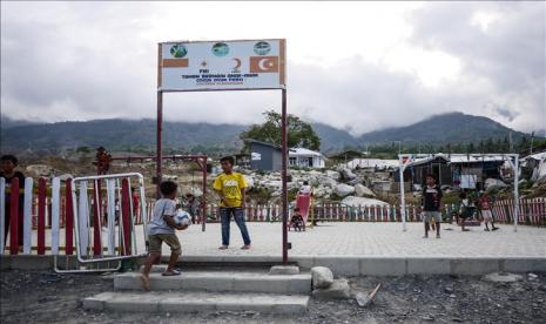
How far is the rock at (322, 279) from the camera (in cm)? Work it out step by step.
Opposite edges: (311, 277), (334, 277)
True size ≈ 28.4 cm
Size in pixels = 334 − 311 = 23 px
Focal length ≈ 450 px
Depth = focal length × true size / size in pixels = 450 × 28.4 / 23 = 555.7 cm
